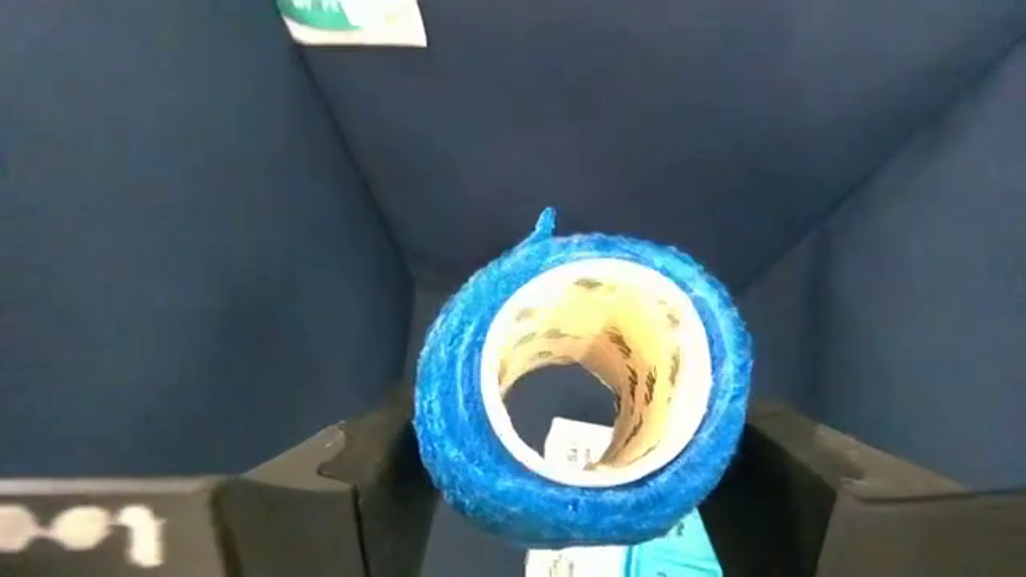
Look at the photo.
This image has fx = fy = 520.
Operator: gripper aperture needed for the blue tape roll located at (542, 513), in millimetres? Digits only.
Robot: 43
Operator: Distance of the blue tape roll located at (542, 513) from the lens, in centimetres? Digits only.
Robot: 6.2
